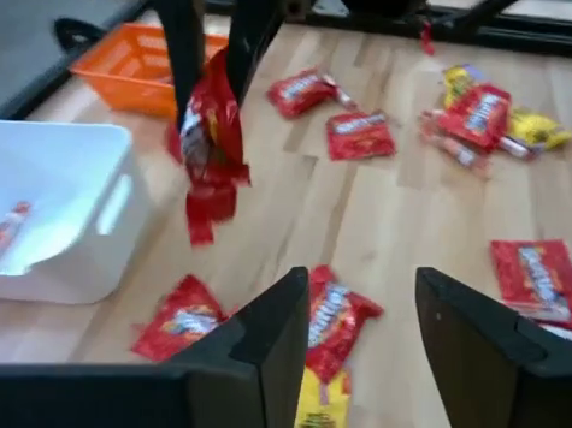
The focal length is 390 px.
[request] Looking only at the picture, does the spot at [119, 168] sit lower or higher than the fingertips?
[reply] The spot at [119, 168] is higher in the picture.
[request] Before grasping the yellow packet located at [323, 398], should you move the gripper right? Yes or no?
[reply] No.
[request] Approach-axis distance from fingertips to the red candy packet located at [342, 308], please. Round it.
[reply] 17 cm from the fingertips.
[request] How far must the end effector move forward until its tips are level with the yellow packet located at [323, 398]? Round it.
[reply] The yellow packet located at [323, 398] is 12 cm ahead.
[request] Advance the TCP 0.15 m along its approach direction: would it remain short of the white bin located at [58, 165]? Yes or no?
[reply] Yes.
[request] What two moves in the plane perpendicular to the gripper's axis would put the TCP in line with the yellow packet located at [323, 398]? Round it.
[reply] To line the gripper up with the yellow packet located at [323, 398] in its own frame, it should move 1 cm to the left and 16 cm down.
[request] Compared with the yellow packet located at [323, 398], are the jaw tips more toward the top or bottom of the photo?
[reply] The jaw tips are nearer the top of the photo than the yellow packet located at [323, 398].
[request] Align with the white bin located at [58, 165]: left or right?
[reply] I'm going with left.
